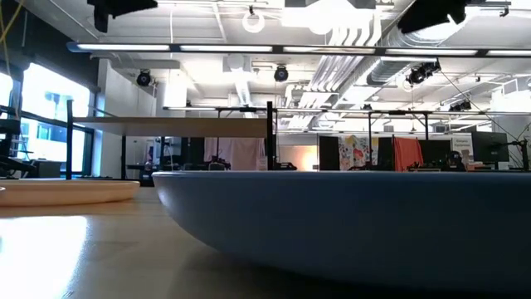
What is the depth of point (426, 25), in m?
0.49
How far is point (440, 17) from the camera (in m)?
0.48
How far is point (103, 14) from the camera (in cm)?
49.5
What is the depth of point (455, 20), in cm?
49.8
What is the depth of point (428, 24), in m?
0.49
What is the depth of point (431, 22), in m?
0.49
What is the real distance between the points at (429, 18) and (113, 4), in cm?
55.5
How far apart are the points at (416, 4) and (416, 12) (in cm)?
1.3
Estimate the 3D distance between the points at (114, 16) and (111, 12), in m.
0.01
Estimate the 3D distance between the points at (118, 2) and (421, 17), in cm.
51.2
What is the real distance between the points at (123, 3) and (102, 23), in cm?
5.8
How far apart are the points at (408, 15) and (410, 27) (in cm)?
4.1
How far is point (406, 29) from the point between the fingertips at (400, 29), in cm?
1.6
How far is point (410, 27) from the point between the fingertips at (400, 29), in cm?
2.0
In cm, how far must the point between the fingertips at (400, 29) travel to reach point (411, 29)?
2.2
